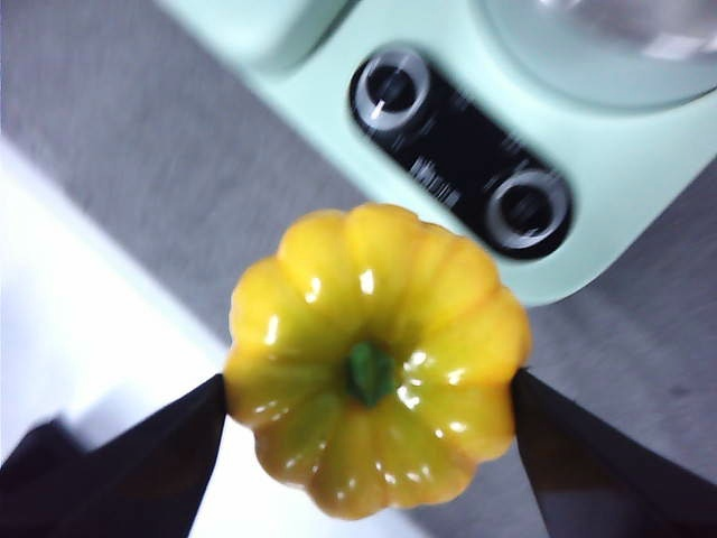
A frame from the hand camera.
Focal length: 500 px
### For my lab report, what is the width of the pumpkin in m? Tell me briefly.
About 0.063 metres.

